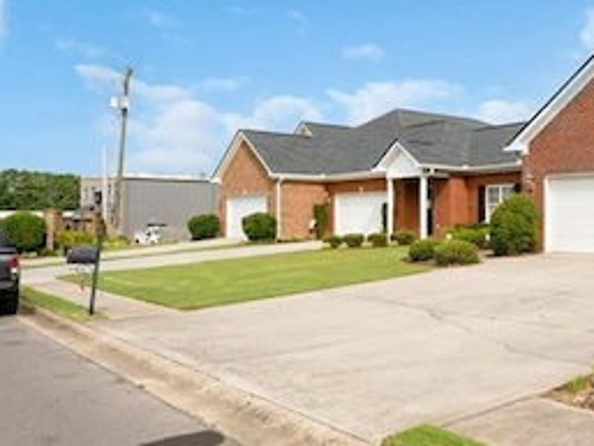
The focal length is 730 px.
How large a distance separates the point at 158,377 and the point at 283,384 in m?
1.80

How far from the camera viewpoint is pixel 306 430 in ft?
20.7

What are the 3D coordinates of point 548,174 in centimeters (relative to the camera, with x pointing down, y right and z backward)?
(-137, 728, -2027)

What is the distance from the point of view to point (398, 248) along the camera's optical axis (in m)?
25.5

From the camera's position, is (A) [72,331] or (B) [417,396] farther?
(A) [72,331]

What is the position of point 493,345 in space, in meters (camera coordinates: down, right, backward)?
(1.55, 2.47, -9.06)

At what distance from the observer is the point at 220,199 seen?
39.9m

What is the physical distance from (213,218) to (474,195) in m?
16.1

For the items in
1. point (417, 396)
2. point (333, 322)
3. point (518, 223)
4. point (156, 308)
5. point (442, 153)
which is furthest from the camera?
point (442, 153)

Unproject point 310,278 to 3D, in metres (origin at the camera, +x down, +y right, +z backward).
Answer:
(1.26, 0.40, -17.48)

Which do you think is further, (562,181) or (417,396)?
(562,181)

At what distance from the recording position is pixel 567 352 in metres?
8.32

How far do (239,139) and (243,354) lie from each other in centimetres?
2908

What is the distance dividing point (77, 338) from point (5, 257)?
10.9ft

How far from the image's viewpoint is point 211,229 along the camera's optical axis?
39773mm

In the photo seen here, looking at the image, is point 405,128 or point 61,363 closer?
point 61,363

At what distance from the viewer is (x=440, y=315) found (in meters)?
11.6

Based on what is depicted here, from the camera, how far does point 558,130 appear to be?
65.5ft

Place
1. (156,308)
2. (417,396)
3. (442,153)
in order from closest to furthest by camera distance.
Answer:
(417,396), (156,308), (442,153)

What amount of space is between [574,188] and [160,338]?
42.8 feet

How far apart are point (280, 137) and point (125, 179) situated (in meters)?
13.0

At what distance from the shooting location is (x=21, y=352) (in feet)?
36.5

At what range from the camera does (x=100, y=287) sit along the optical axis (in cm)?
1864
